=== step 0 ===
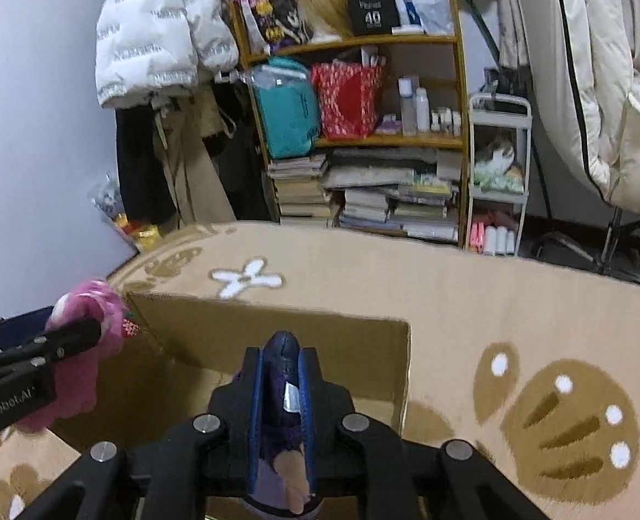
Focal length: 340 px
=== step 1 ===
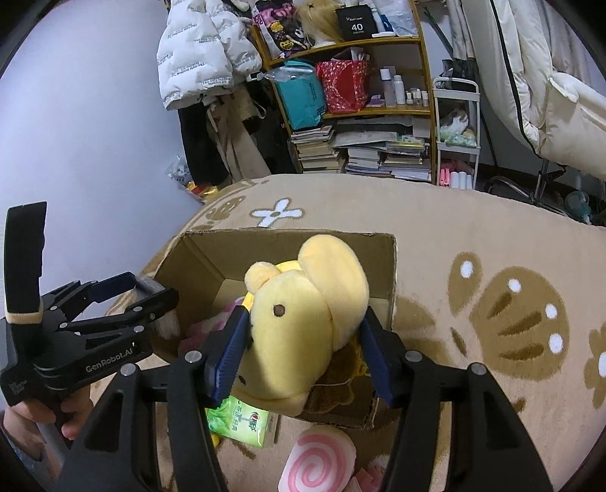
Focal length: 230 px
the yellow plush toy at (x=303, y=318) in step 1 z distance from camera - 97 mm
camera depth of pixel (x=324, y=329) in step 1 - 97 mm
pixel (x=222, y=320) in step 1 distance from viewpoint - 238 mm
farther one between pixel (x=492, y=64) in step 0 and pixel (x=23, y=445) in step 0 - pixel (x=492, y=64) in step 0
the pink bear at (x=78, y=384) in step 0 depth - 155 mm
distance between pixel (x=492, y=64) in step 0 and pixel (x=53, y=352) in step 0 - 1356 mm
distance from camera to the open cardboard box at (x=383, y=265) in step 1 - 209 mm
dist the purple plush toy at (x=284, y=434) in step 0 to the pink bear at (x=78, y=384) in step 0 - 143 mm
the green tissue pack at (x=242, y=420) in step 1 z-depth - 180 mm
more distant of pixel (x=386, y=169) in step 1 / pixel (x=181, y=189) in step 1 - pixel (x=181, y=189) in step 1
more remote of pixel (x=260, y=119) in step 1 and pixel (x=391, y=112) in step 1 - pixel (x=260, y=119) in step 1
